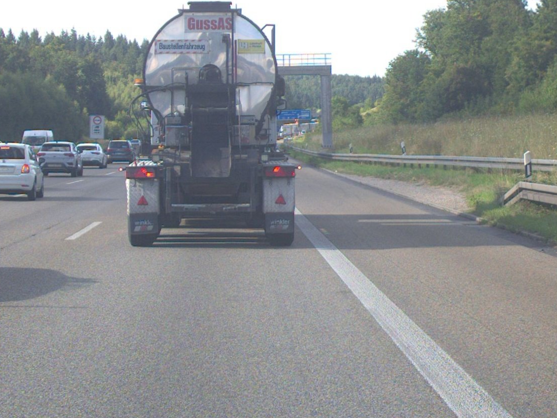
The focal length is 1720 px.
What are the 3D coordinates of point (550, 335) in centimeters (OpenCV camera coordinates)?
(216, 99, 1366)

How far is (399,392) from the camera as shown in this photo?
34.3ft

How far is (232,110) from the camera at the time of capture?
24713 millimetres

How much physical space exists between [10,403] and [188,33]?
15258mm

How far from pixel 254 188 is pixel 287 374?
13.4m

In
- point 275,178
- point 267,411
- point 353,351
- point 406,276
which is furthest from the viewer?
point 275,178

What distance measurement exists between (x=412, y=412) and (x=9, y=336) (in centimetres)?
472

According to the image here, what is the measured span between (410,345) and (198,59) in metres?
12.5

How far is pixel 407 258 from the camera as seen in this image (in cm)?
2226

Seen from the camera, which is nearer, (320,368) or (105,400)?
(105,400)

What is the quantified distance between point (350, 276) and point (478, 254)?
4.05 metres

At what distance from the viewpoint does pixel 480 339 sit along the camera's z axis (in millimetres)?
13322

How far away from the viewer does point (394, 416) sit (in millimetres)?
9606

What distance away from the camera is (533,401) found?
10243 mm

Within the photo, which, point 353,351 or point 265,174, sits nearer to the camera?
point 353,351

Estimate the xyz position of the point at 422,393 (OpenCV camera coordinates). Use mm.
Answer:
(873, 1114, 10497)

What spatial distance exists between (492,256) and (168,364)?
11645mm

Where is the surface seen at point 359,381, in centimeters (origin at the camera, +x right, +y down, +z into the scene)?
(52, 110, 1108)

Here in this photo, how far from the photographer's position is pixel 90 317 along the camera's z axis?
15.0 m

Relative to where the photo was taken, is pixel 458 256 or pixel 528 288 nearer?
pixel 528 288

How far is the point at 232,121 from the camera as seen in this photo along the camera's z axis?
24.9 m

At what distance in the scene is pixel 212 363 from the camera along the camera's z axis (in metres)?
11.9

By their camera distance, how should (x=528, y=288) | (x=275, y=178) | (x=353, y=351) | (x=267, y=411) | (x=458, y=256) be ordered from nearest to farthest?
(x=267, y=411) → (x=353, y=351) → (x=528, y=288) → (x=458, y=256) → (x=275, y=178)
